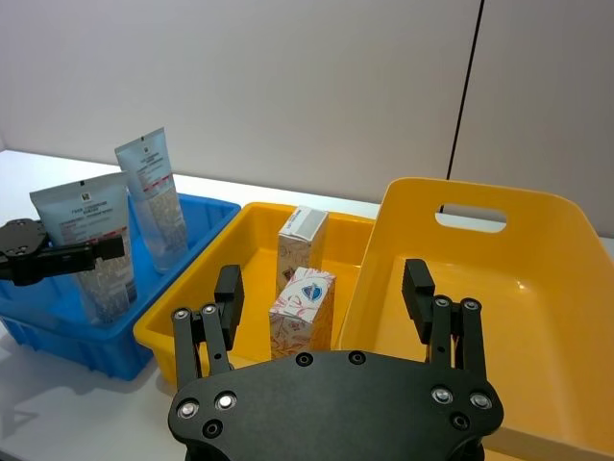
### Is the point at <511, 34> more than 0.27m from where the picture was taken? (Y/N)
Y

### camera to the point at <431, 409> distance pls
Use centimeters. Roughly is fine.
approximately 11cm

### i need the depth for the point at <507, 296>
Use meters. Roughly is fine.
approximately 0.44m

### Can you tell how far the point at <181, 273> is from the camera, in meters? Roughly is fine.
approximately 0.39m

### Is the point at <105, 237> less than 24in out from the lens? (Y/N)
Y

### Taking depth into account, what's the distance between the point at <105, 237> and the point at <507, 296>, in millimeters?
approximately 435mm

